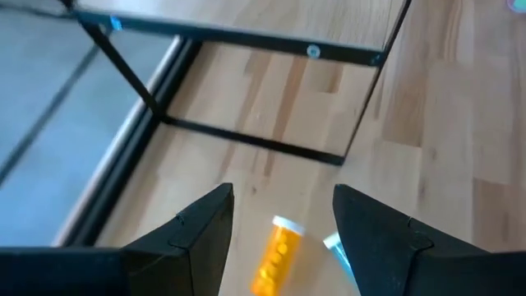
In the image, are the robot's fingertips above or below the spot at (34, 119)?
below
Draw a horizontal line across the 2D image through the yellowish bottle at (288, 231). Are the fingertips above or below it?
above
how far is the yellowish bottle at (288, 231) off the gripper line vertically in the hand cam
down by 7.9 cm
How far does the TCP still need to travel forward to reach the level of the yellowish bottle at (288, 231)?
8.2 cm
